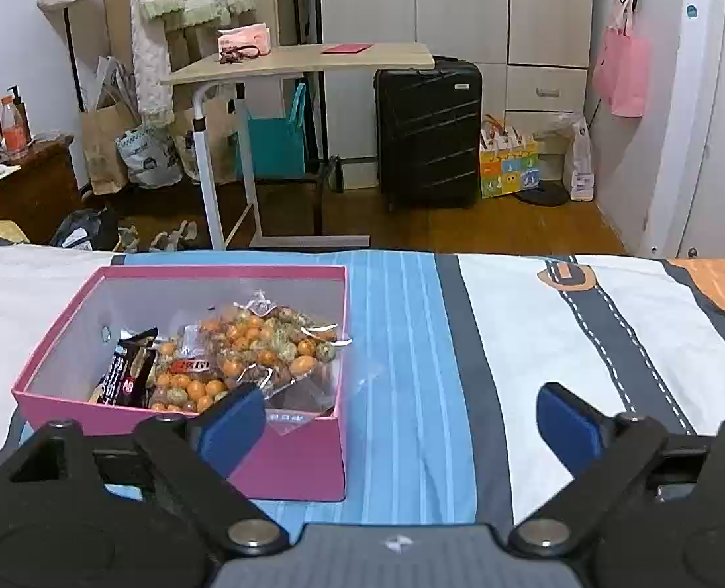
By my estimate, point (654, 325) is 0.527 meters from the camera.
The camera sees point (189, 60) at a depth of 1.678 meters.
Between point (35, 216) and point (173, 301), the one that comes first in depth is point (173, 301).
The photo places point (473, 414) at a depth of 0.454 meters.
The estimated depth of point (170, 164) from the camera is 1.642 meters.
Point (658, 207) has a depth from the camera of 1.298 meters.
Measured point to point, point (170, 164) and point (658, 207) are 1.640 meters apart.
